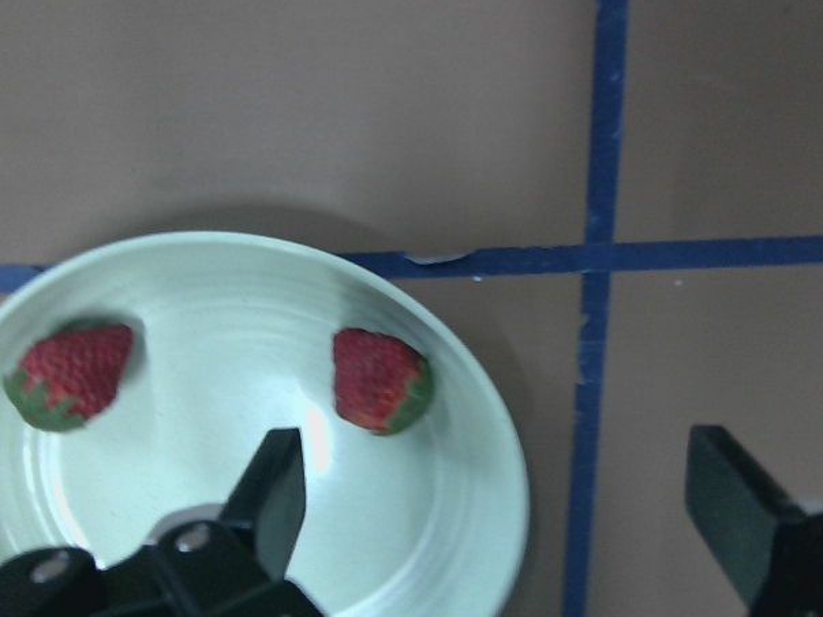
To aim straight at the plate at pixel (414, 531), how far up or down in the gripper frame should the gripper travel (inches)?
I'd say 2.6 inches down.
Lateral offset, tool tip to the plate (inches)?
It's 1.0 inches to the left.
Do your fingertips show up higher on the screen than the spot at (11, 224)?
No.
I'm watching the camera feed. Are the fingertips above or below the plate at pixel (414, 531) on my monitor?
In the picture, the fingertips are above the plate at pixel (414, 531).
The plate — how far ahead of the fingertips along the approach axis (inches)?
Around 2.5 inches forward.
